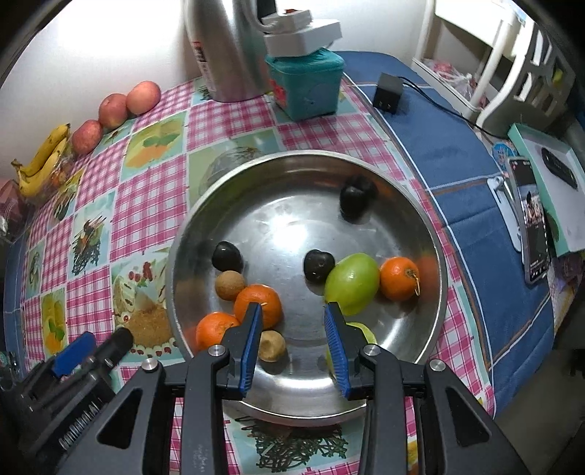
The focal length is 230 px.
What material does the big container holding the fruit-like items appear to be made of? It appears to be made of shiny metal.
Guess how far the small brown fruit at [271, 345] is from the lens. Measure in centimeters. 15.7 centimeters.
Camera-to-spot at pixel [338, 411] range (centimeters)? 13.1 centimeters.
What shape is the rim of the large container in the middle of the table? Round, like a circle
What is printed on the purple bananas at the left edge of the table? The bananas are yellow, with no print visible.
